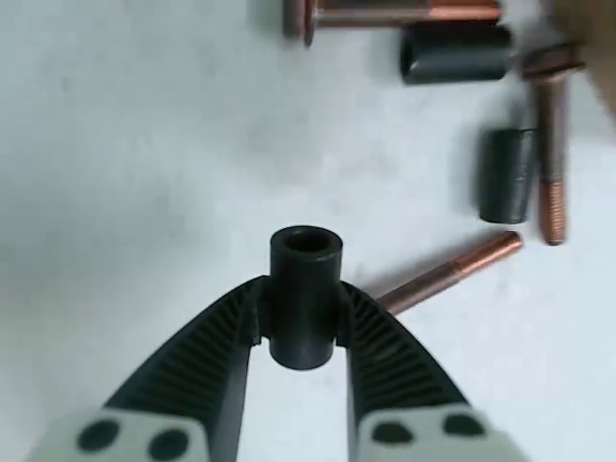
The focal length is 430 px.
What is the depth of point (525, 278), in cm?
18.3
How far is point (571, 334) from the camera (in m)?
0.191
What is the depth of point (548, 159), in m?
0.158
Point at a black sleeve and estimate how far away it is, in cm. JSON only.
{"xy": [305, 290], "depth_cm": 11.9}
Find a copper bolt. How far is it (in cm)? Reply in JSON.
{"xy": [451, 272], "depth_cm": 17.0}
